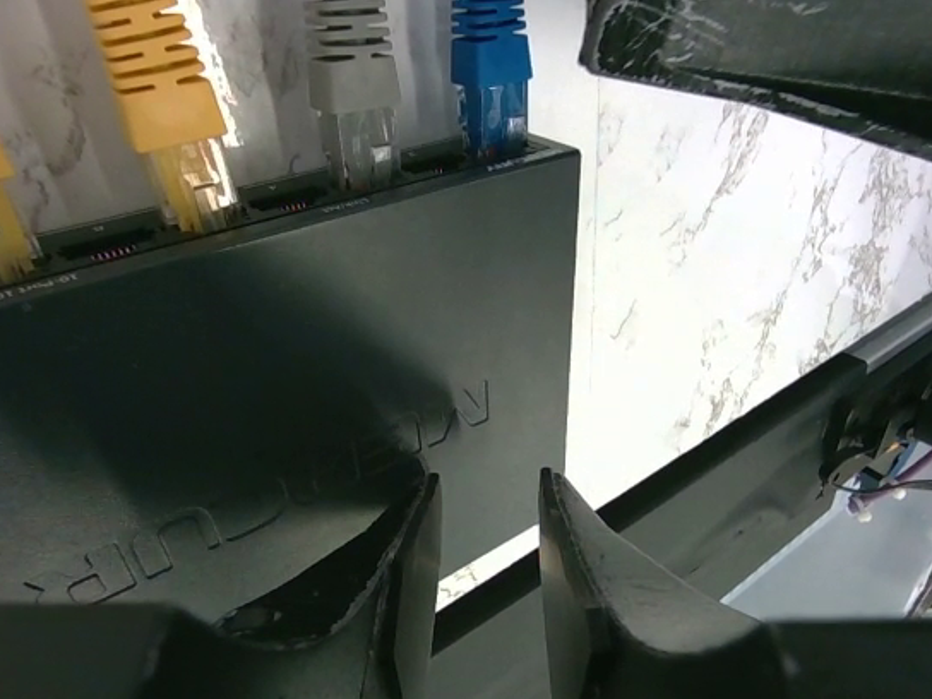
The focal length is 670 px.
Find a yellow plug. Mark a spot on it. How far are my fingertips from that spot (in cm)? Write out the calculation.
Where the fingertips would meet: at (485, 491), depth ≈ 14.9 cm
Yellow plug: at (165, 95), depth ≈ 9.3 cm
Ahead = object depth - fingertip depth = 9.3 - 14.9 = -5.6 cm
Right of the fingertips ≈ -4.4 cm
Down from the fingertips ≈ -6.2 cm
Total distance = sqrt(ahead^2 + right^2 + down^2) = sqrt((-5.6)^2 + (-4.4)^2 + (-6.2)^2) = 9.4 cm
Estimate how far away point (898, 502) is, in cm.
52.9
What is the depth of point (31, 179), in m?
0.101
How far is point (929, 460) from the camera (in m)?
0.455
